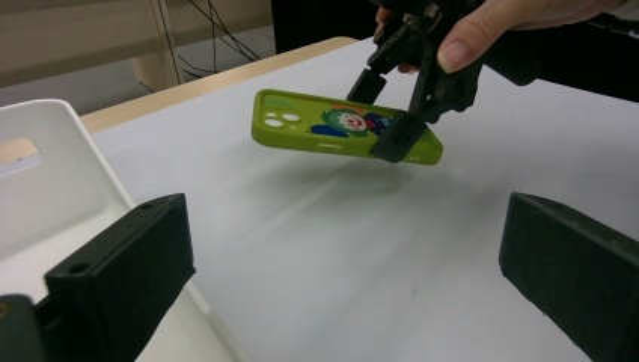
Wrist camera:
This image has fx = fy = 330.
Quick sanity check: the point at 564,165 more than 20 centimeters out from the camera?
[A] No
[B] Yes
B

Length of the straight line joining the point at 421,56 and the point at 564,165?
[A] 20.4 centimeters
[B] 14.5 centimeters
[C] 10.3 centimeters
A

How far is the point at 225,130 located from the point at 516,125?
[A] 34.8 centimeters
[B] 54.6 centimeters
A

